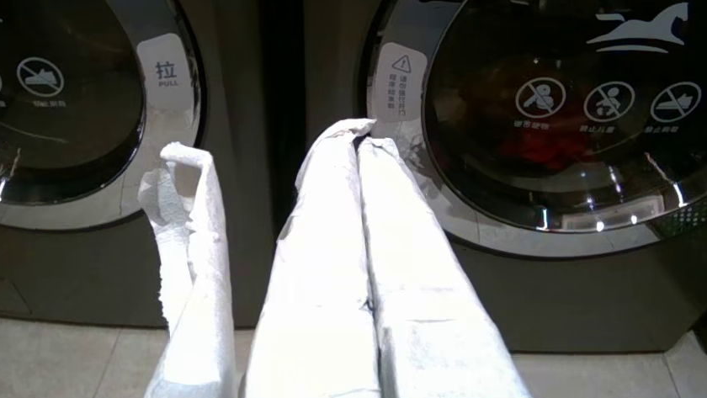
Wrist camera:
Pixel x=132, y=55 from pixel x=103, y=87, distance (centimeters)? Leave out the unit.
6.9
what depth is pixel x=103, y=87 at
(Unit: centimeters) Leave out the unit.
64.9
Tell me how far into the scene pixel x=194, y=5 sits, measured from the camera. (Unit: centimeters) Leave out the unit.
57.3
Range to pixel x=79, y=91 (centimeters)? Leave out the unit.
65.5
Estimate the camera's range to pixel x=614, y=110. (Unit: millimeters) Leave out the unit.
658
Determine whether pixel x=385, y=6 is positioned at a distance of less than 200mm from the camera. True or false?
False.
